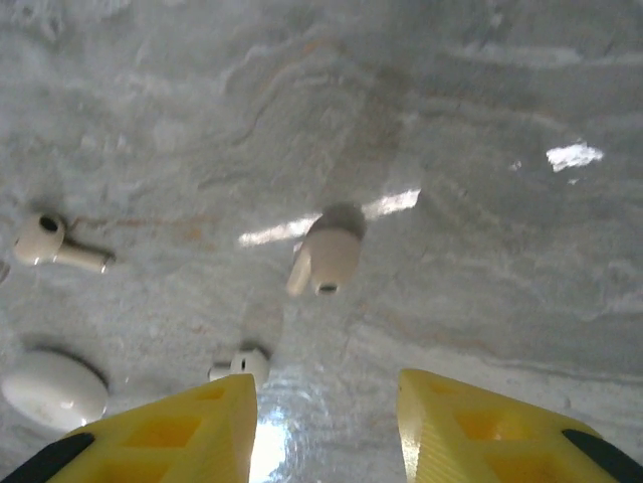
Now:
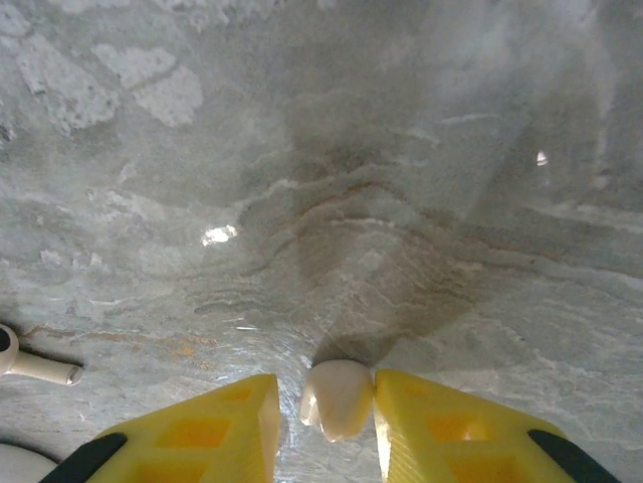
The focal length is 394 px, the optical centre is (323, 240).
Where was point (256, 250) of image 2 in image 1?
[241, 117]
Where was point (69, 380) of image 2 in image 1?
[102, 268]
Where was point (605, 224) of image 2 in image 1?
[509, 62]
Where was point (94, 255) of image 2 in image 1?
[120, 137]
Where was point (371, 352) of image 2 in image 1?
[342, 220]
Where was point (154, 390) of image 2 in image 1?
[170, 281]
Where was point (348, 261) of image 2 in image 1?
[312, 121]
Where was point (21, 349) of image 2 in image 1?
[66, 241]
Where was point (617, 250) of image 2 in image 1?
[524, 87]
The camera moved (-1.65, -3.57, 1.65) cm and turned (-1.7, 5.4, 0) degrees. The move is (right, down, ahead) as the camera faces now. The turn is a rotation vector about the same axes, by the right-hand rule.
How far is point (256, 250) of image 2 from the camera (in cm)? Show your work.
Match in image 1: (241, 117)
Lens distortion: small
Without the rotation = (241, 117) rotated by (1.7, -5.4, 0) degrees = (200, 101)
Shift in y = 101 - 250 = -149 px
Pixels from centre = 101 - 240 = -139 px
Depth = (focal length * move down - pixels from centre * move ahead) / shift = (394 * (-3.57) - (-139) * 1.65) / (-149) = (-1406.58 - (-229.35)) / (-149) = -1177.23 / (-149) = 7.9 cm
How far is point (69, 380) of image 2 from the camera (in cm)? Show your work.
Match in image 1: (102, 268)
Lens distortion: small
Without the rotation = (102, 268) rotated by (1.7, -5.4, 0) degrees = (51, 258)
Shift in y = 258 - 380 = -122 px
Pixels from centre = 258 - 240 = 18 px
Depth = (focal length * move down - pixels from centre * move ahead) / shift = (394 * (-3.57) - 18 * 1.65) / (-122) = (-1406.58 - 29.7) / (-122) = -1436.28 / (-122) = 11.8 cm
